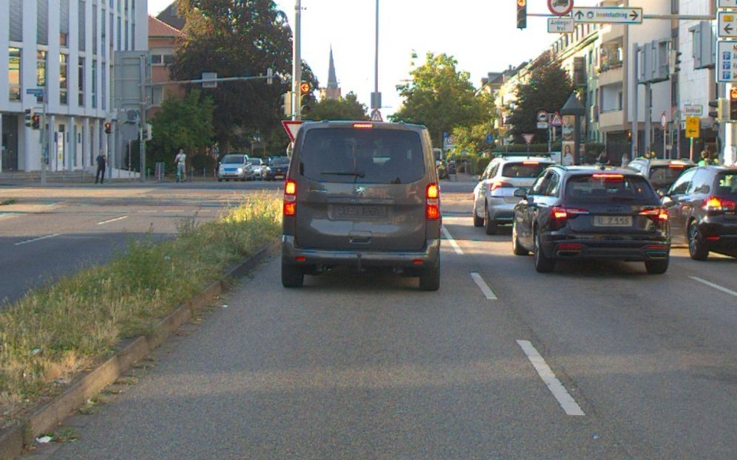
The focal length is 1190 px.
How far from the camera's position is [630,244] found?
1553cm

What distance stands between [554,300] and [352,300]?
2336 millimetres

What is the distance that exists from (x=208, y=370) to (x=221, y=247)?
813cm

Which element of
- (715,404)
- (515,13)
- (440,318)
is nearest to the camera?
(715,404)

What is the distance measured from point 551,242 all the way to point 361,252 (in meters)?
3.55

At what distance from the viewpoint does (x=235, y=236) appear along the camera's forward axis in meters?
19.4

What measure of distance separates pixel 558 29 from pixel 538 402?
25961 mm

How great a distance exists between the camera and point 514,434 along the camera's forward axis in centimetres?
680

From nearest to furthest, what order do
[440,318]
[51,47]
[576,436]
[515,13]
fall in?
[576,436] → [440,318] → [515,13] → [51,47]

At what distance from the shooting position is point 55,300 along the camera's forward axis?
1067cm

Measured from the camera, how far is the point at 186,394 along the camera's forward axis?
781 centimetres

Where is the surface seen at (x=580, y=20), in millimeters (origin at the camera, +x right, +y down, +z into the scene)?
(5843, -5498, 32529)

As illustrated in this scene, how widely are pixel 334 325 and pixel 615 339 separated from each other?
8.29 ft

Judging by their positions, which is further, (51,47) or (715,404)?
(51,47)

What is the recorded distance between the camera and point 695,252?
18953 mm

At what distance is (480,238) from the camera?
2311cm

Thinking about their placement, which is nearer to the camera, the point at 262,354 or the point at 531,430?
the point at 531,430

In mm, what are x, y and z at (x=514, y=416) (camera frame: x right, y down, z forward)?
(887, 1075, 7317)

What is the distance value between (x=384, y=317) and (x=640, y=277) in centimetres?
548

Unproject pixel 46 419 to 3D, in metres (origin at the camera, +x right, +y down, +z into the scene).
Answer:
(-1.74, 0.98, 6.57)

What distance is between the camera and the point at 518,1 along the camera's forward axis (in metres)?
32.2

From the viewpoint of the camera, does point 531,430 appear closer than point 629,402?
Yes

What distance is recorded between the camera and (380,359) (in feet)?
30.0
